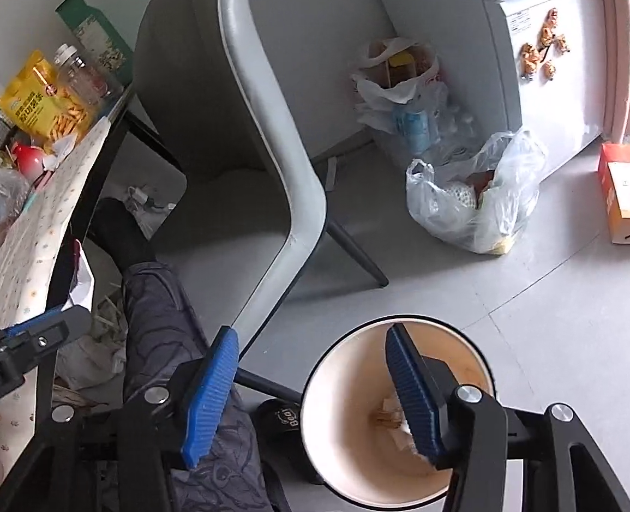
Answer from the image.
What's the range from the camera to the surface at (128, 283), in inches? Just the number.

21.3

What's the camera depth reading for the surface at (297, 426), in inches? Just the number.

28.6

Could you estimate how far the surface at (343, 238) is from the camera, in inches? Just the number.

28.3

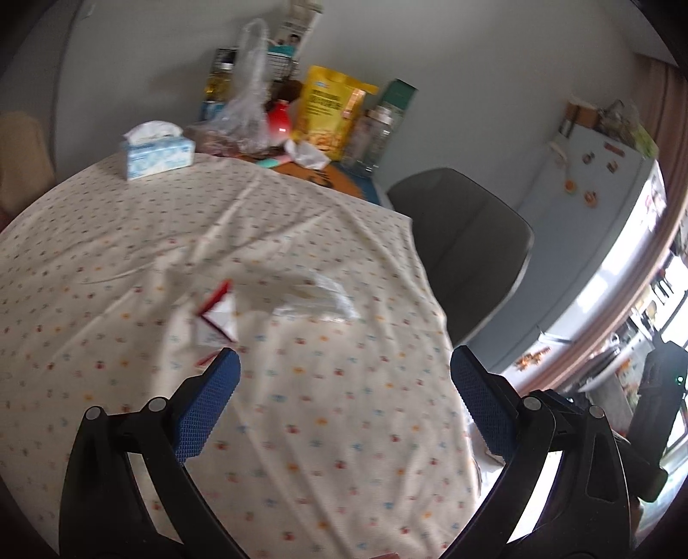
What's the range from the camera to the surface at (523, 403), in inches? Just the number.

2.5

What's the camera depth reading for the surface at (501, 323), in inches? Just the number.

40.4

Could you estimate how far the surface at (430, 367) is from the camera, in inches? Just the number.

10.8

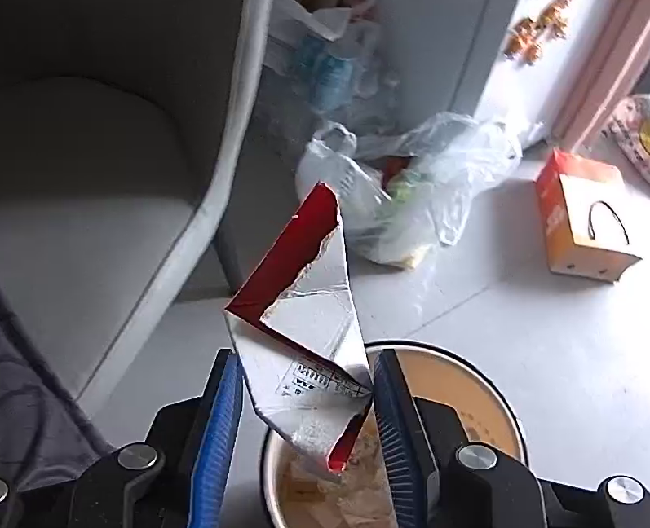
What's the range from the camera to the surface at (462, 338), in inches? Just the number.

36.6

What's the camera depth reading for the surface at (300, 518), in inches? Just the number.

22.2

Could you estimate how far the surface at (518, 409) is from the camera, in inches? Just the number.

34.3

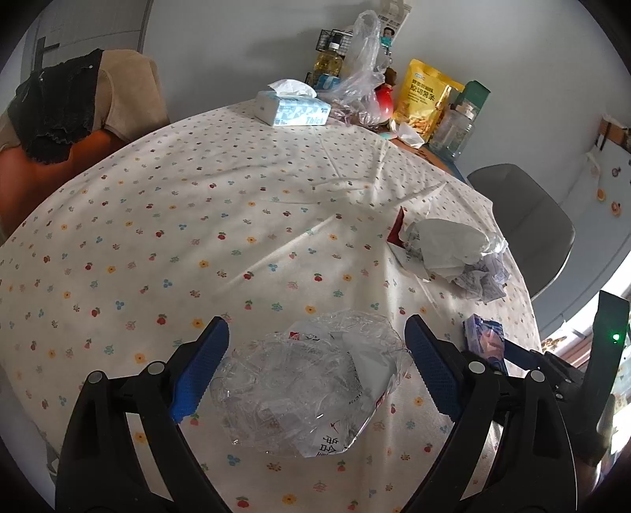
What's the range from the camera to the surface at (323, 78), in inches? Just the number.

22.4

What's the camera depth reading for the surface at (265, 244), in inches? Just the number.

8.1

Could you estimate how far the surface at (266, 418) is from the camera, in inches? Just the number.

3.6

